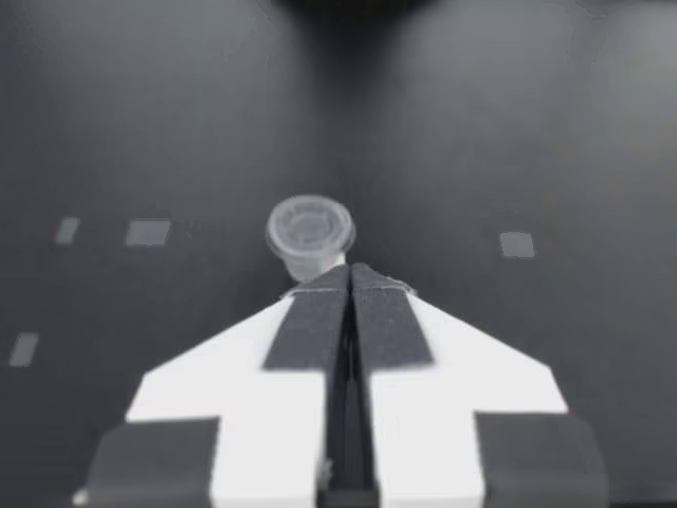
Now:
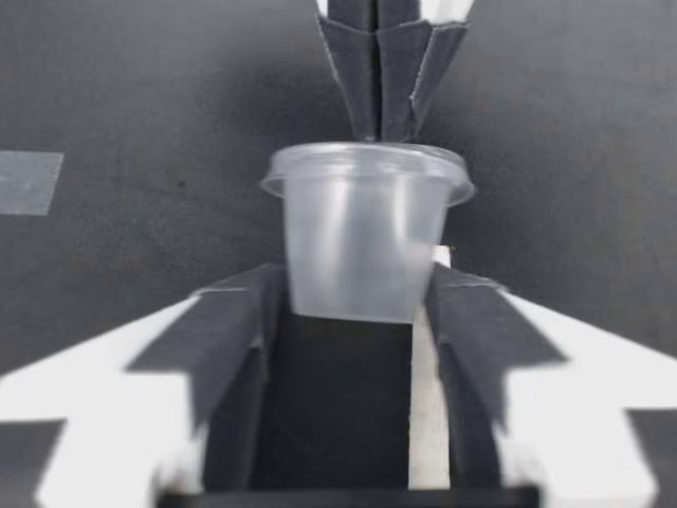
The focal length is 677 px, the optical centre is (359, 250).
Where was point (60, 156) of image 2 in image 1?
[169, 222]
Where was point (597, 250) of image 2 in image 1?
[409, 252]
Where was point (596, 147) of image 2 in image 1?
[411, 213]
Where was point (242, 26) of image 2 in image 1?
[250, 168]
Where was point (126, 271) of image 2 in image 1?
[201, 265]
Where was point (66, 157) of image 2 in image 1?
[171, 223]
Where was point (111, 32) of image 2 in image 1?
[189, 172]
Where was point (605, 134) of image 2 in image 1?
[416, 208]
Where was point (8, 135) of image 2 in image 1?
[144, 214]
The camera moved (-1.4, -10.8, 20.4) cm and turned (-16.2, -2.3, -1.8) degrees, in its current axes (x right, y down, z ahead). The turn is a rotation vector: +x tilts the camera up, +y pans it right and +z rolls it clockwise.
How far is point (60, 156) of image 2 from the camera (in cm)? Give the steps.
Same point in image 1: (169, 222)
Lens distortion: small
With the camera's turn undone = (169, 222) rotated by (16.2, 2.3, 1.8) degrees = (193, 18)
Shift in y = 18 - 156 = -138 px
Pixels from centre = 18 - 250 = -232 px
Depth = (focal length · move down - pixels from centre · move ahead) / shift = (677 · (-10.8) - (-232) · 20.4) / (-138) = (-7311.6 - (-4732.8)) / (-138) = -2578.8 / (-138) = 18.7 cm
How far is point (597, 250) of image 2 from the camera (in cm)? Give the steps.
Same point in image 1: (409, 252)
Lens distortion: small
With the camera's turn undone = (409, 252) rotated by (16.2, 2.3, 1.8) degrees = (442, 57)
Shift in y = 57 - 250 = -193 px
Pixels from centre = 57 - 250 = -193 px
Depth = (focal length · move down - pixels from centre · move ahead) / shift = (677 · (-10.8) - (-193) · 20.4) / (-193) = (-7311.6 - (-3937.2)) / (-193) = -3374.4 / (-193) = 17.5 cm
